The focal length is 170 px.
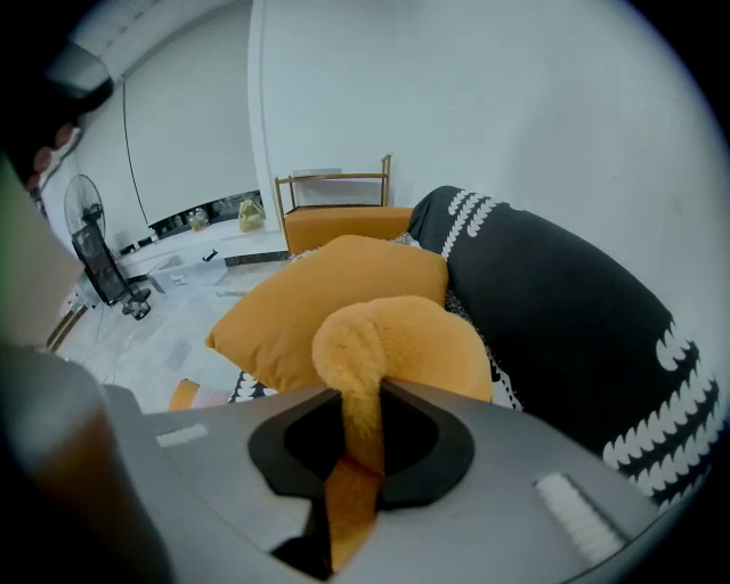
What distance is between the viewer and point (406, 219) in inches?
26.78

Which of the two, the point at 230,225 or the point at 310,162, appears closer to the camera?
the point at 310,162

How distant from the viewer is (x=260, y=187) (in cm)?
109.2

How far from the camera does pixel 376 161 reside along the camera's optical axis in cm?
106.0

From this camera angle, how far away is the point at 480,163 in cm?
39.8

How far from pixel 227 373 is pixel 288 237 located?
68.3 cm

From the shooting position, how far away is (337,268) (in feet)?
1.198

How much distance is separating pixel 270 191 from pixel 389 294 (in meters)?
1.342

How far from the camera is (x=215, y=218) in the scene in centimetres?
144.3

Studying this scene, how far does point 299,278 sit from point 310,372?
19.0 cm

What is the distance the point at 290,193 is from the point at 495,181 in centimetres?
125.9

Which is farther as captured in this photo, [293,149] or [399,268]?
[293,149]

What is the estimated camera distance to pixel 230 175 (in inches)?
43.45

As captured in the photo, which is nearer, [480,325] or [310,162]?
[480,325]

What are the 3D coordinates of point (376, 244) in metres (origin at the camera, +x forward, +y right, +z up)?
(0.492, 0.039, 0.132)

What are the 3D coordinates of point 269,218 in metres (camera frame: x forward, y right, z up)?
(1.240, -0.756, 0.578)

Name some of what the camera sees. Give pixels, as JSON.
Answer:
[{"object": "knot", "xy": [400, 343]}, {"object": "standing fan", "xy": [96, 245]}]

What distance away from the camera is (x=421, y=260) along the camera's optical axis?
17.04 inches
